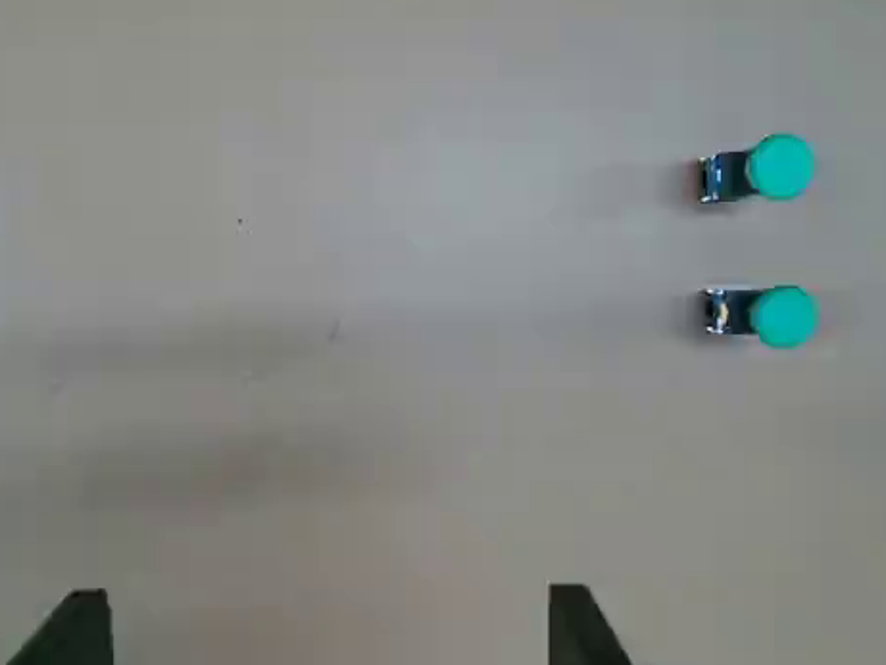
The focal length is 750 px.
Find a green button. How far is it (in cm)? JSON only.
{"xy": [783, 162], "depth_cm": 42.6}
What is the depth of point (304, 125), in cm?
49.8
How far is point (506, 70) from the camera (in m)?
0.494
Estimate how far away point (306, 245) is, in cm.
50.6
